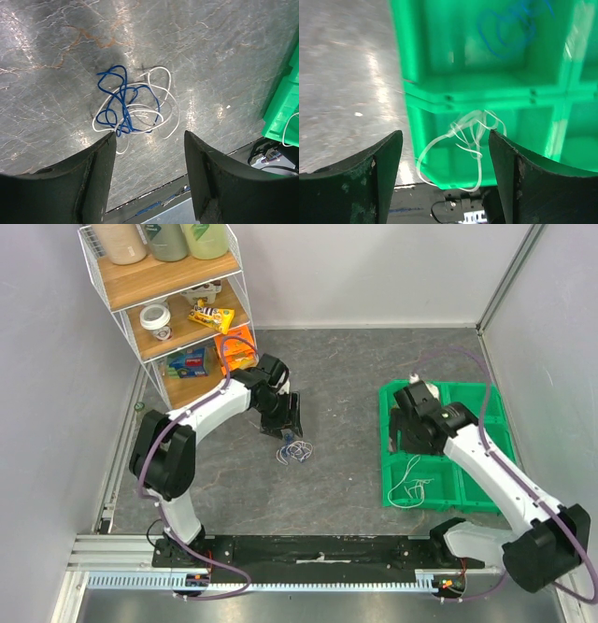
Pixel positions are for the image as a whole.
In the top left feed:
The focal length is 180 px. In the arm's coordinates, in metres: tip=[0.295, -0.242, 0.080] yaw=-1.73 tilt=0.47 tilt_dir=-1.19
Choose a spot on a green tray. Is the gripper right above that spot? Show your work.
Green tray: pixel (280, 114)
Where the gripper would land: (124, 96)
Offset right in the image ≈ 0.256 m
Offset up in the image ≈ -0.081 m
Image right, in the arm's axes = (cos(yaw), sin(yaw)) = (cos(-1.73), sin(-1.73)) = (-0.159, -0.987)
Image up, in the arm's axes = (-sin(yaw), cos(yaw)) = (0.987, -0.159)
Move = offset right × image right + offset up × image up = 0.256 × (-0.159, -0.987) + (-0.081) × (0.987, -0.159) = (-0.121, -0.240) m
Target = tip + move = (0.295, -0.242) + (-0.121, -0.240) = (0.174, -0.482) m
Distance to move = √((-0.121)² + (-0.240)²) = 0.269 m
Lined up (within 0.02 m)? 0.269 ≥ 0.02, so no
